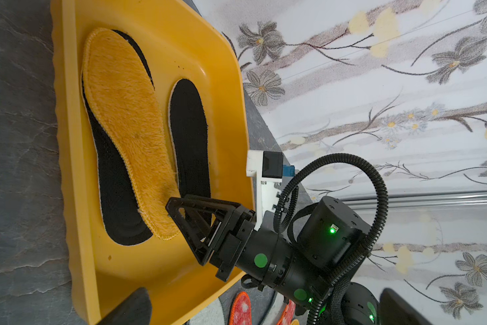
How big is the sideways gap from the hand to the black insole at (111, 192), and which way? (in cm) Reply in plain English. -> 16.8 centimetres to the left to line up with the black insole at (111, 192).
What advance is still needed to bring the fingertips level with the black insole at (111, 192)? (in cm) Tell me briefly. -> About 14.4 centimetres, forward only.
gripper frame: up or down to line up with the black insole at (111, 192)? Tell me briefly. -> The gripper should go down.
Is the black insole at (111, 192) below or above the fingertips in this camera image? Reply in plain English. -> The black insole at (111, 192) appears above the fingertips in the camera image.
